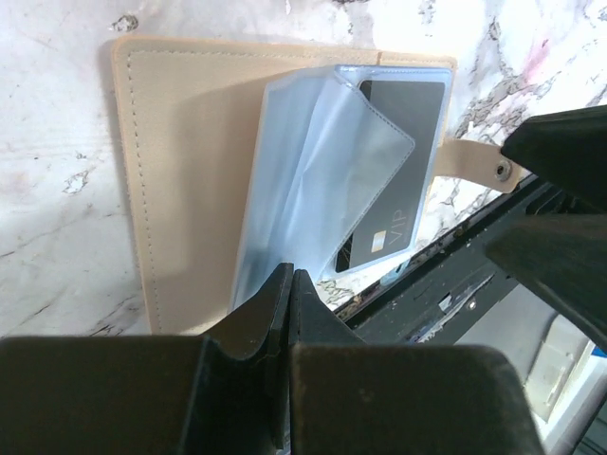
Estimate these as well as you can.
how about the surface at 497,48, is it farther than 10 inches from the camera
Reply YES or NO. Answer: NO.
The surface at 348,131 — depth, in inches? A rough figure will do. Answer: About 6 inches.
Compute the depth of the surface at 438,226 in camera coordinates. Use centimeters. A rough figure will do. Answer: About 25 centimeters.
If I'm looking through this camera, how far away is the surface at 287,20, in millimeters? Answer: About 120 millimeters.
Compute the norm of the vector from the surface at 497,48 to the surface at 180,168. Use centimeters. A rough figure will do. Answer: About 19 centimeters.
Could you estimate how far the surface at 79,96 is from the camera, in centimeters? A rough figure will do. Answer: About 9 centimeters.
